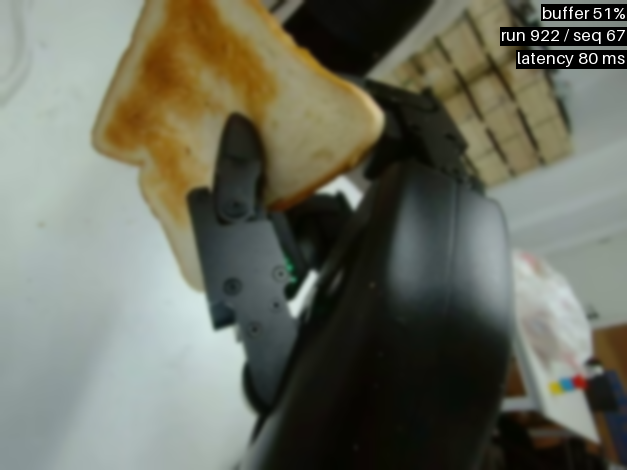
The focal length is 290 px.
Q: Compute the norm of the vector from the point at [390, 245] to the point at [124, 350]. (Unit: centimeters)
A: 21.6
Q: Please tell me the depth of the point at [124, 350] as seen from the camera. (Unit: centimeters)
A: 20.4
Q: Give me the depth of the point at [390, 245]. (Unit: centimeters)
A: 6.3
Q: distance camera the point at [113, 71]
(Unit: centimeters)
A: 27.7
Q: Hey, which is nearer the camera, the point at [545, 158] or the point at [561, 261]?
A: point at [545, 158]
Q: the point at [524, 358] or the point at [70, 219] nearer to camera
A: point at [70, 219]
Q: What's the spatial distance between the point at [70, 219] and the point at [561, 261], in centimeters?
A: 439.0
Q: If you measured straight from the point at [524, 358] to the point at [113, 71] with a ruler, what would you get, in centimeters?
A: 147.7
